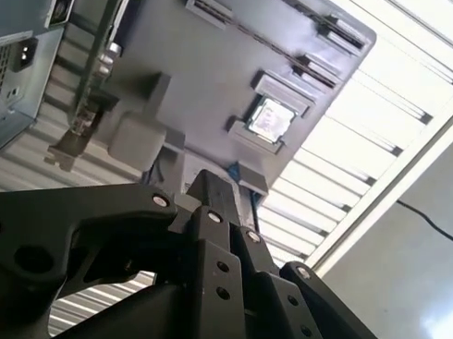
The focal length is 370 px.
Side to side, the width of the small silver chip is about 1.4 in.
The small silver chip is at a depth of 13.1 in.
